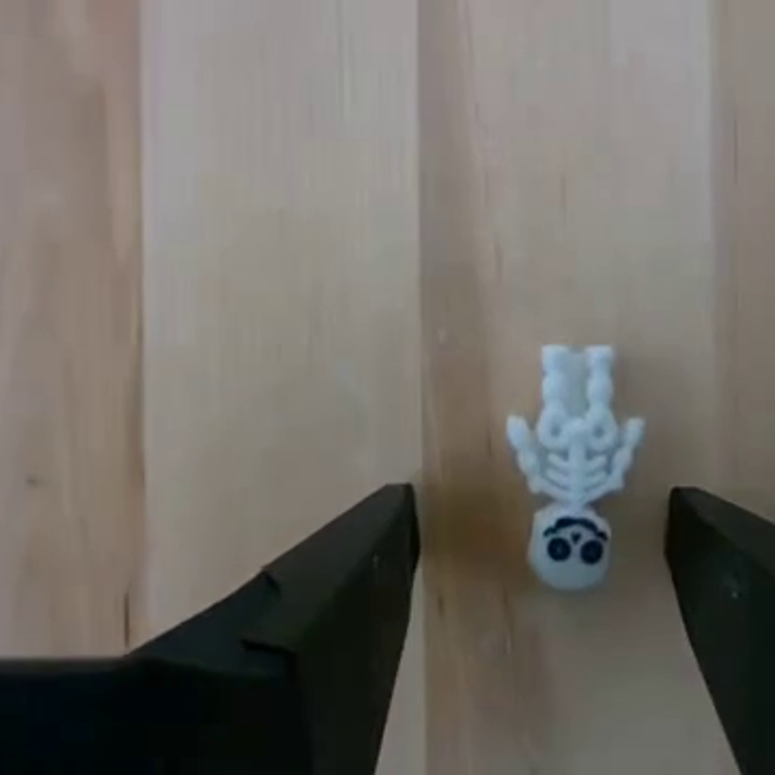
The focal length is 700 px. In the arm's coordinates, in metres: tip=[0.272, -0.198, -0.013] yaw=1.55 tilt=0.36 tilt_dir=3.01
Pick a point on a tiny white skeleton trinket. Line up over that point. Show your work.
Tiny white skeleton trinket: pixel (573, 474)
Where the gripper would land: (544, 515)
Offset right in the image: about 0.003 m
Offset up in the image: about 0.008 m
Image right, in the arm's axes = (cos(yaw), sin(yaw)) = (cos(1.55), sin(1.55)) = (0.021, 1.000)
Image up, in the arm's axes = (-sin(yaw), cos(yaw)) = (-1.000, 0.021)
Move = offset right * image right + offset up * image up = 0.003 * (0.021, 1.000) + 0.008 * (-1.000, 0.021) = (-0.008, 0.003) m
Target = tip + move = (0.272, -0.198) + (-0.008, 0.003) = (0.264, -0.195) m
Distance to move = sqrt((-0.008)^2 + 0.003^2) = 0.009 m
Lined up to begin with (within 0.02 m)? 0.009 < 0.02, so yes
